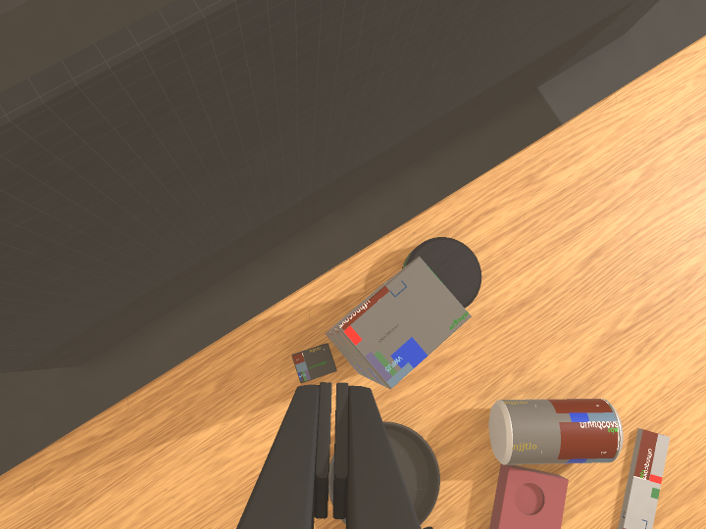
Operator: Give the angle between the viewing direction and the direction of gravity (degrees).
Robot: Around 9 deg
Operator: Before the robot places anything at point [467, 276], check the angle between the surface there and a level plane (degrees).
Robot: Around 0 deg
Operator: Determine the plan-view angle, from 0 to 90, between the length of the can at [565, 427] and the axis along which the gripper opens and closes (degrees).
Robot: Around 2 deg
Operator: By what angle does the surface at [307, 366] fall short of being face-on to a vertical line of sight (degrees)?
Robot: Around 0 deg
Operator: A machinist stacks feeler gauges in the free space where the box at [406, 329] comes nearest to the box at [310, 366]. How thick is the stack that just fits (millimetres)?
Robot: Around 6 millimetres
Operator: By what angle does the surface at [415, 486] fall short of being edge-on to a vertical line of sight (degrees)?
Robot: Around 90 deg
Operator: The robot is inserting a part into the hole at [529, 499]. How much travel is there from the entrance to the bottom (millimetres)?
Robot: Around 6 millimetres
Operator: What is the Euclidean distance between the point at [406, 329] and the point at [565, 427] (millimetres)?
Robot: Around 274 millimetres
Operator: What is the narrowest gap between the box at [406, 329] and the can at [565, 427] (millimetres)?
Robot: Around 116 millimetres
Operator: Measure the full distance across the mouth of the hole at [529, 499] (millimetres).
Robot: Around 33 millimetres
